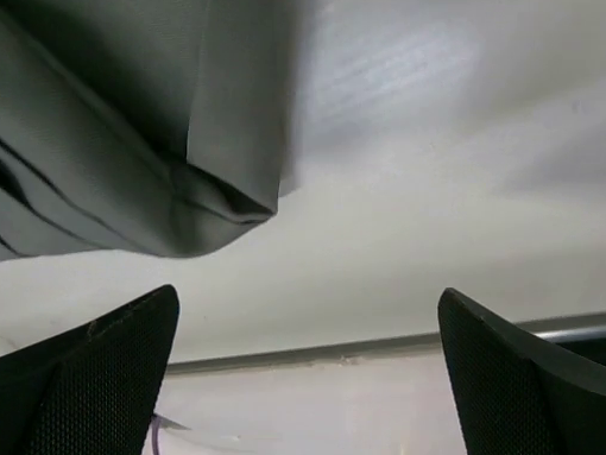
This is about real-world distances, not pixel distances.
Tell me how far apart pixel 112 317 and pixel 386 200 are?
118 mm

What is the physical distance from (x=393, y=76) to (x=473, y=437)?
10.9 centimetres

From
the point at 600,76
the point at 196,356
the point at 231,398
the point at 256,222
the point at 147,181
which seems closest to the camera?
the point at 600,76

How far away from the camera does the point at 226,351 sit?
0.359 m

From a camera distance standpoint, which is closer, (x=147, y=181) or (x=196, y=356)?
(x=147, y=181)

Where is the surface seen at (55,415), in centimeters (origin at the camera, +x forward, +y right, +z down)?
(8.4, -4.4, 3.4)

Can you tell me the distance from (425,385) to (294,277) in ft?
0.408

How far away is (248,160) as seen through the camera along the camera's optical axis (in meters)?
0.171

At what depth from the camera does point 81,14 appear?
0.148m

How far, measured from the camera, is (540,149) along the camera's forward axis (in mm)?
157

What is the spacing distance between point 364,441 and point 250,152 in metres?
0.353

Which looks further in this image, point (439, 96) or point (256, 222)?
point (256, 222)

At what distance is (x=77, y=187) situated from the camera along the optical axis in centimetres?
16.3

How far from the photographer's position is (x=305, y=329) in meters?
0.300

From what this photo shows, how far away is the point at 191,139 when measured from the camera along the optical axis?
0.537ft

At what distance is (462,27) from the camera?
0.134 meters

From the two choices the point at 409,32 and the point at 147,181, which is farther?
the point at 147,181

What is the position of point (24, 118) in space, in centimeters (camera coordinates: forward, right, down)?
(14.7, -8.6, -3.4)

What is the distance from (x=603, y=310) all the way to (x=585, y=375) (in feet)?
0.552

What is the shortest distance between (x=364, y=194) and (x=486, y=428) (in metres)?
0.112

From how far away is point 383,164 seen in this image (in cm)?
18.0

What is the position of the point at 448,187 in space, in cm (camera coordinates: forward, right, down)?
(18.0, 5.7, -1.6)

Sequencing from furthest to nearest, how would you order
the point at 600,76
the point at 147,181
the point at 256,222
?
the point at 256,222 → the point at 147,181 → the point at 600,76
